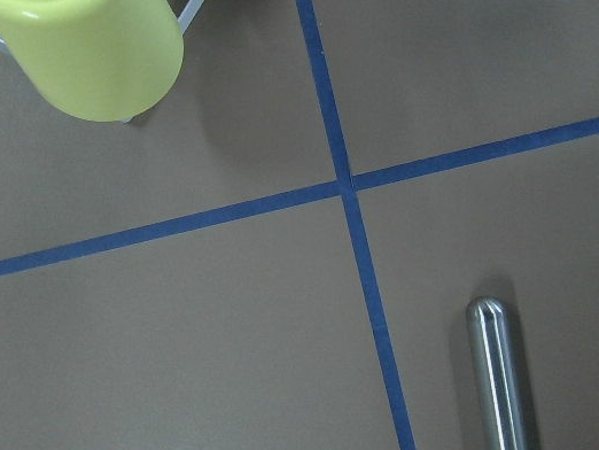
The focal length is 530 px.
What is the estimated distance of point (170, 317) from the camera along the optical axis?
0.352 m

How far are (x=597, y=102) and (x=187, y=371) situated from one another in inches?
12.10

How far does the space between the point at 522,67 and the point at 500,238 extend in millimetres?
105

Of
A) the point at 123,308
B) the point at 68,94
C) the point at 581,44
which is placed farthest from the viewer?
the point at 123,308

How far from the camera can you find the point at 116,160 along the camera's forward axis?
1.150ft

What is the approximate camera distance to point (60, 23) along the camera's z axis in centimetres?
19.3

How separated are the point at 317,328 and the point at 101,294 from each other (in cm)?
14.4

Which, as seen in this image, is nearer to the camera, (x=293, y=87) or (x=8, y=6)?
(x=8, y=6)

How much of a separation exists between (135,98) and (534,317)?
0.859 ft

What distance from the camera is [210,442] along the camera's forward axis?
0.354 m

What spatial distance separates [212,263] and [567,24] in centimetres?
26.3

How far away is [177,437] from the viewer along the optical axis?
35.6 centimetres

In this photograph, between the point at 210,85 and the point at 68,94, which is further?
the point at 210,85

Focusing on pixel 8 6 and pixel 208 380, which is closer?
pixel 8 6

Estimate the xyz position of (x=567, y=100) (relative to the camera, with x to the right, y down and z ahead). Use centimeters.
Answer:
(16.2, -7.6, 31.8)

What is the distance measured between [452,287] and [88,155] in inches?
9.75

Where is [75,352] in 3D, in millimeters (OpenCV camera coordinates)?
(-149, 85, 361)

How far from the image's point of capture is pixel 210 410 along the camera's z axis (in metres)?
0.353

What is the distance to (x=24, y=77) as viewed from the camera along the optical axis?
1.162ft

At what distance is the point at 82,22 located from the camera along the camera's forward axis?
0.196m

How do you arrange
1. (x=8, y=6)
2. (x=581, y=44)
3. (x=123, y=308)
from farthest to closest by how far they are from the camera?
(x=123, y=308), (x=581, y=44), (x=8, y=6)

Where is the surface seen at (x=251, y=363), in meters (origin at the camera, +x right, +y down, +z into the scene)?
(-0.031, 0.090, 0.348)

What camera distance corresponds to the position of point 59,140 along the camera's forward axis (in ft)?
1.161
